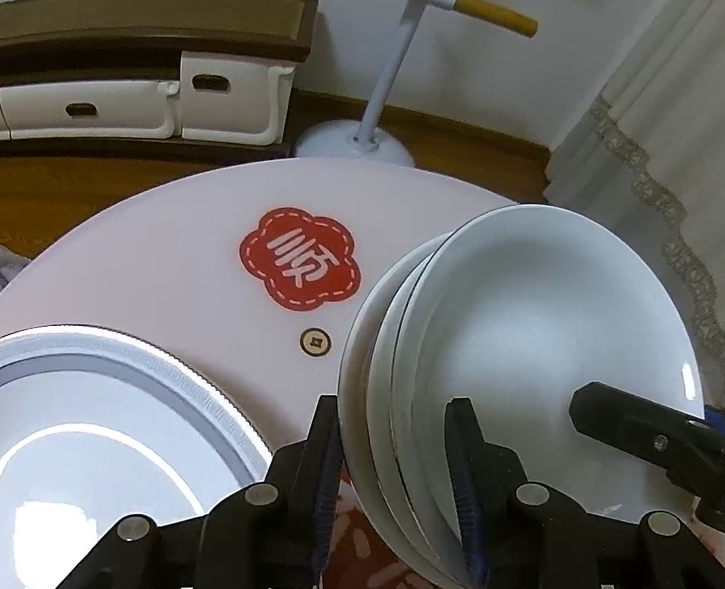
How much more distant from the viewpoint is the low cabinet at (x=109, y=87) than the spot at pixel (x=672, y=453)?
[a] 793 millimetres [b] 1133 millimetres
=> [a]
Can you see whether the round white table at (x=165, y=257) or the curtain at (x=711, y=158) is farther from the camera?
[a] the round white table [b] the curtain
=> [b]
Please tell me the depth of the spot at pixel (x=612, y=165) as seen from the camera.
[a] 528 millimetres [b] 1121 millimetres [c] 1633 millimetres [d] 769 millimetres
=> [b]
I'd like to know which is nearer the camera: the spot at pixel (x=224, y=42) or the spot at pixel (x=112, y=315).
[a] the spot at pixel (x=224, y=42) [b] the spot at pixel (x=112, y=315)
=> [b]
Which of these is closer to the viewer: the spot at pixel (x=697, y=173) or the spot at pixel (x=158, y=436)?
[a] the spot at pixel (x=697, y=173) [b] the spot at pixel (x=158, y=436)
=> [b]
